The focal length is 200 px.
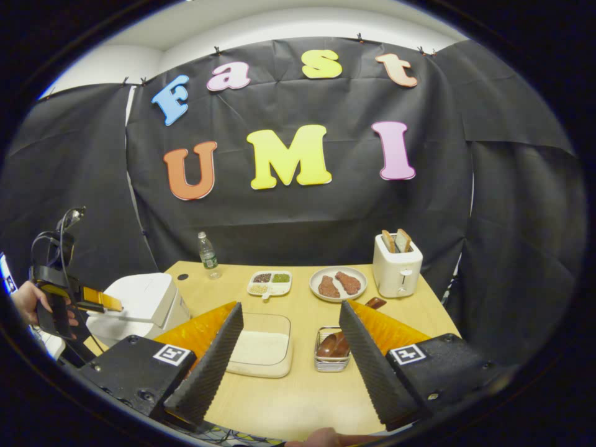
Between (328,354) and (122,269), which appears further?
(122,269)

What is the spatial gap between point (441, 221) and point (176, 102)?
1.577 meters

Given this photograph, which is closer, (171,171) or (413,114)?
(413,114)

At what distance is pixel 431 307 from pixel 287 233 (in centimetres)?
69.6

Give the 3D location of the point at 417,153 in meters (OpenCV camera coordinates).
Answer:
(0.573, -0.383, 0.770)

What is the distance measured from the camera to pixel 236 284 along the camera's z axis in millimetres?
734

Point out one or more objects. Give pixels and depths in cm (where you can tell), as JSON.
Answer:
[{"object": "wire chopstick holder", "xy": [330, 360]}, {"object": "rice tray", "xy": [262, 351], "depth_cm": 37.7}]

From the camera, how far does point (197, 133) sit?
819mm

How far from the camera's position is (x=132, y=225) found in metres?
0.786

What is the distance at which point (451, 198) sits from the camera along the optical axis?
31.08 inches

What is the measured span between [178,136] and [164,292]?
87.2 centimetres

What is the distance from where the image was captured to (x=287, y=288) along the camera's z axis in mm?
673

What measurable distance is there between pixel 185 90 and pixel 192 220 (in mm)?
846

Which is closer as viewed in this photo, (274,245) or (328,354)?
(328,354)

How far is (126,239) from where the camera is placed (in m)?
0.776

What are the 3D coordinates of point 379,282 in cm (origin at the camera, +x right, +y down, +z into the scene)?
(27.3, 22.0, 60.1)

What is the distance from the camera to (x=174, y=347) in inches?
2.42

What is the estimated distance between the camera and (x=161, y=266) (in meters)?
1.004
